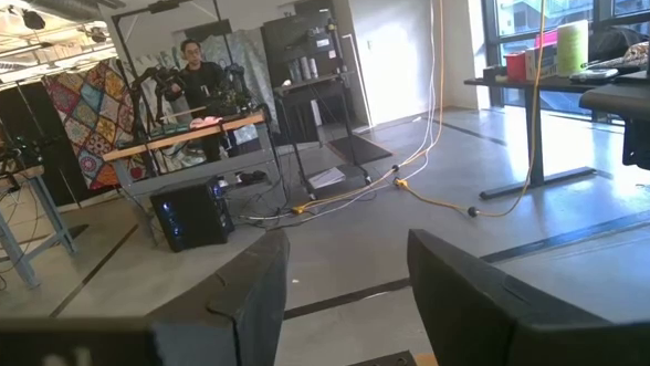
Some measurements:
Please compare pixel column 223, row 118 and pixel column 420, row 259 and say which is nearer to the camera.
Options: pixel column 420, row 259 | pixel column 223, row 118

pixel column 420, row 259

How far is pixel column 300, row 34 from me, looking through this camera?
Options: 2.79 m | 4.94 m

2.79 m

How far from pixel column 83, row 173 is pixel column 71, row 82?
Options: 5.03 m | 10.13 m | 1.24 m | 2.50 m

1.24 m

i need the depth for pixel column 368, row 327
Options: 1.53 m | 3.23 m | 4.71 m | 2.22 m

1.53 m

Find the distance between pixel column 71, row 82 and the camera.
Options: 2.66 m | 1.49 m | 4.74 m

4.74 m

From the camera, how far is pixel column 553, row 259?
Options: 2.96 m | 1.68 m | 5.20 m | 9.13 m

1.68 m

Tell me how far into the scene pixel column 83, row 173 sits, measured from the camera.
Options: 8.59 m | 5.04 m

5.04 m

